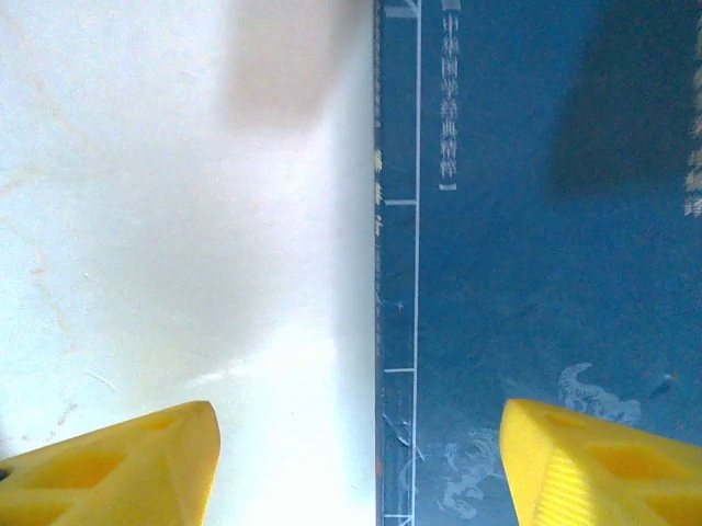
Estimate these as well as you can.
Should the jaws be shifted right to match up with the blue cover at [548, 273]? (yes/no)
yes

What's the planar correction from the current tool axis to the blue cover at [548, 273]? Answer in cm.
Shift 5 centimeters right and 2 centimeters up.

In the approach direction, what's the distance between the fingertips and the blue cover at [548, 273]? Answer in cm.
Roughly 3 centimeters ahead of the tips.

